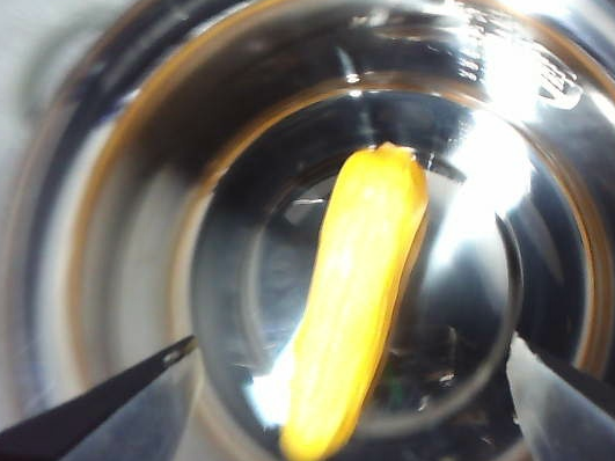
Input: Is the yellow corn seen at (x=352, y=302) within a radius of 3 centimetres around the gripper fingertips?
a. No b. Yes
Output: a
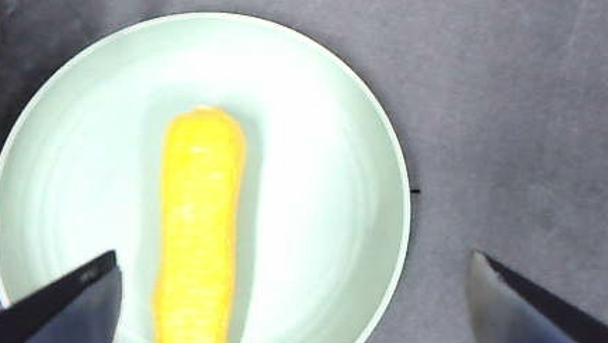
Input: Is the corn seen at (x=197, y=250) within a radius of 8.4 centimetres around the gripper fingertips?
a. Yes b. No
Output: b
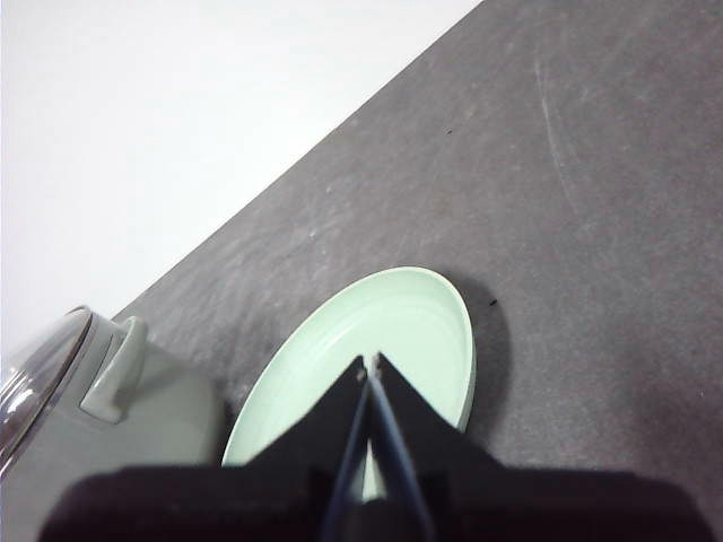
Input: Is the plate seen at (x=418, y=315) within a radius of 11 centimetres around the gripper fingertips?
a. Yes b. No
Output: b
